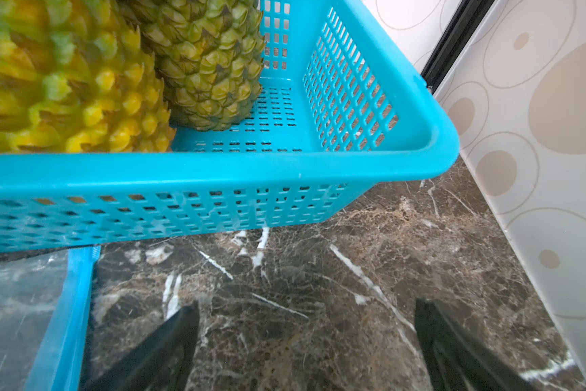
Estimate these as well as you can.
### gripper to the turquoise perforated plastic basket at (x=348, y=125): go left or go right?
Right, judging by the image.

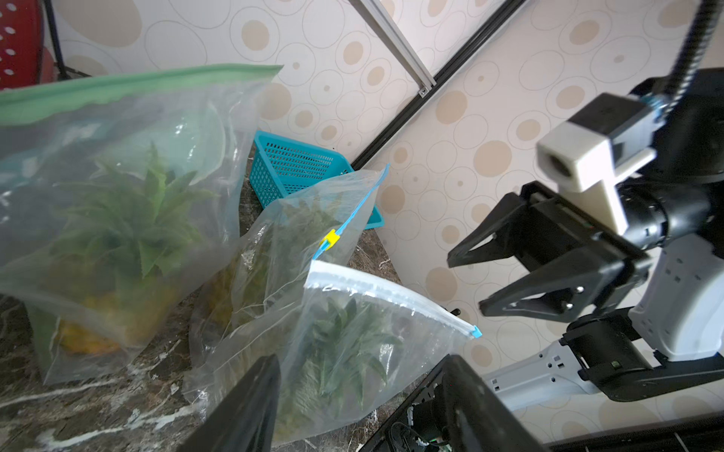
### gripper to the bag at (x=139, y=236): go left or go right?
Left, judging by the image.

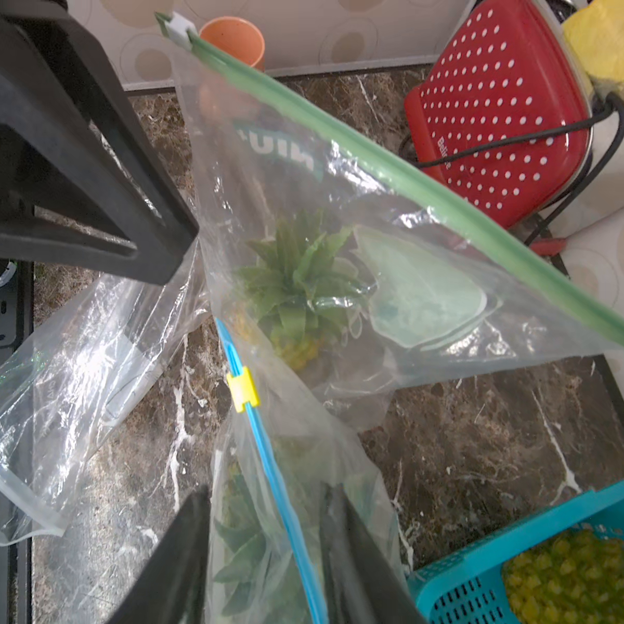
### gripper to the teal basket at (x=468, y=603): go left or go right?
Right, judging by the image.

